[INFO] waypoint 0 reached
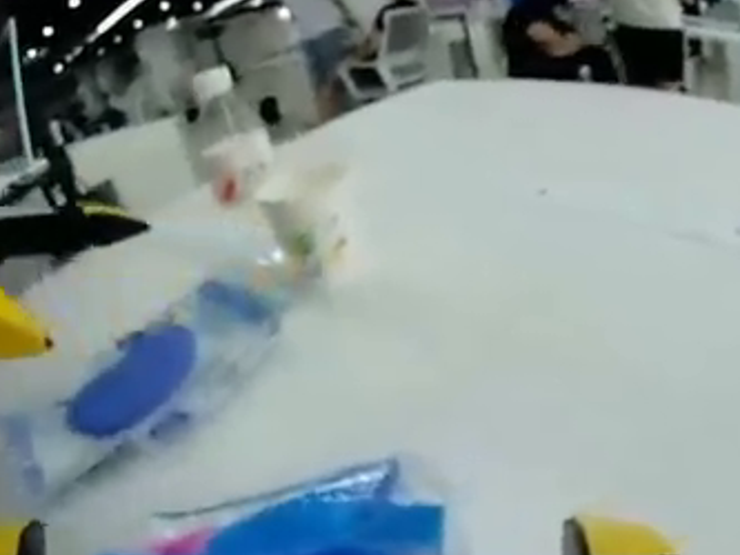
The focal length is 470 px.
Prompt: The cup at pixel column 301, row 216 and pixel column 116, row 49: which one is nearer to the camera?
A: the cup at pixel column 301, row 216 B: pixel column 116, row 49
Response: A

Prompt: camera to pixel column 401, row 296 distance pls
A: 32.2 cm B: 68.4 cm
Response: A

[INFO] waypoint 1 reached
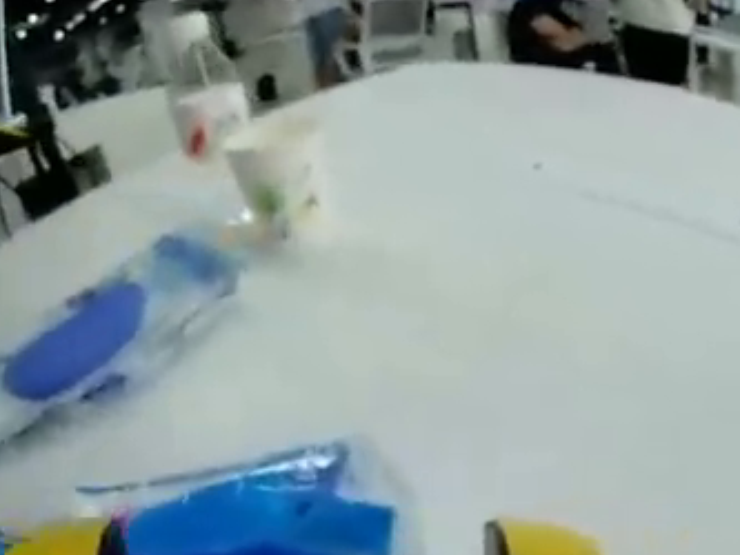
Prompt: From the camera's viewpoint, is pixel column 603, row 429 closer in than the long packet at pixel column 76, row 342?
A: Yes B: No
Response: A

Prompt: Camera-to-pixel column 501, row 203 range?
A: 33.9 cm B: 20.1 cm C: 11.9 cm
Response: A

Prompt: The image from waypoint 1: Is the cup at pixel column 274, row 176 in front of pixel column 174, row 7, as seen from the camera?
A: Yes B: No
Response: A

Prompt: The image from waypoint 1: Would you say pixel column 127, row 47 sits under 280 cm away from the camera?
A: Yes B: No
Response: B

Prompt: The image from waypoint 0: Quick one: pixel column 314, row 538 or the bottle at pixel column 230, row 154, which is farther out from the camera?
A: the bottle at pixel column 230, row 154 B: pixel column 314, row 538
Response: A

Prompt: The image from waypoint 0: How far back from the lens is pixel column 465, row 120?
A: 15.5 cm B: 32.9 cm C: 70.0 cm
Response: C

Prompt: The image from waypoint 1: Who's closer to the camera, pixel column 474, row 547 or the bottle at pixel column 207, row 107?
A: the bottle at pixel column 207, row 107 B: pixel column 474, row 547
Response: B

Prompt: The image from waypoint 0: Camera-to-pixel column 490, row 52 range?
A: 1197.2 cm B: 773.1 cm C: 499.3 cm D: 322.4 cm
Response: D

